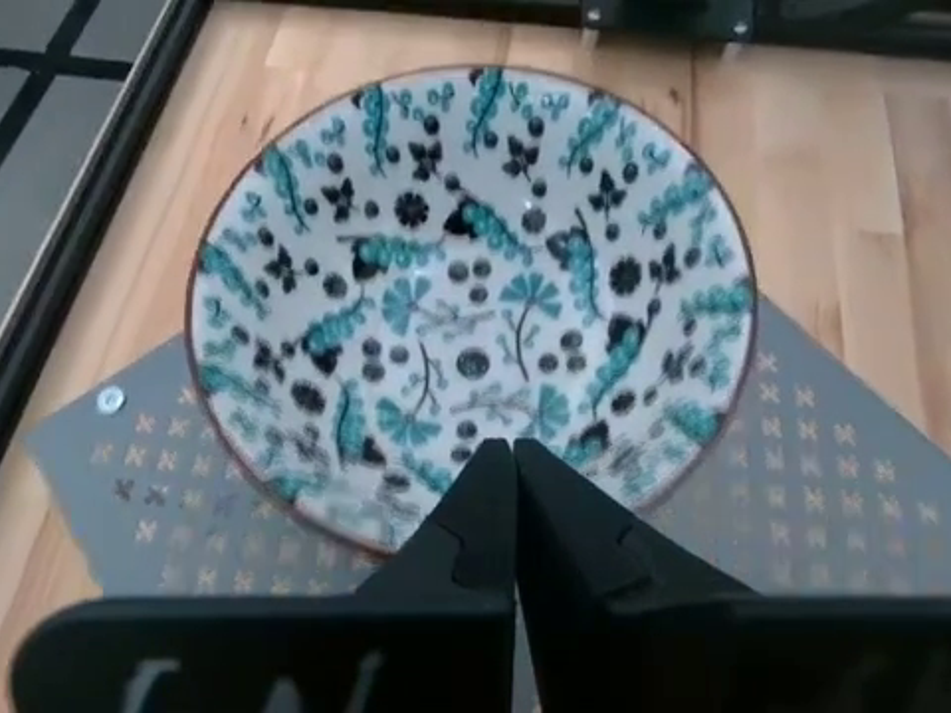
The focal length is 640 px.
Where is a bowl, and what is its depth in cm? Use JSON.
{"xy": [472, 284], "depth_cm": 18.0}
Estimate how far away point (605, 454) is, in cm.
15.1
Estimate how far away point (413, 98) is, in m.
0.159
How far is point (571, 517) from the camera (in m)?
0.076
